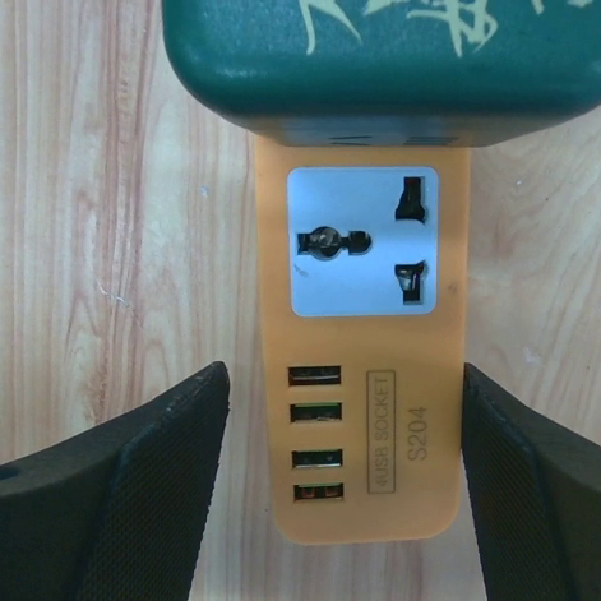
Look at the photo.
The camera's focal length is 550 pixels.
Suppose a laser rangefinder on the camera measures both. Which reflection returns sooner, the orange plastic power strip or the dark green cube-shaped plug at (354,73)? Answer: the dark green cube-shaped plug
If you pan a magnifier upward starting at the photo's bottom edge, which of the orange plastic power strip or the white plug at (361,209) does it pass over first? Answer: the orange plastic power strip
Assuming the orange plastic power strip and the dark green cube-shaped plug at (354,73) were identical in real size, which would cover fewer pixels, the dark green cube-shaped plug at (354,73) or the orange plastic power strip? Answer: the orange plastic power strip
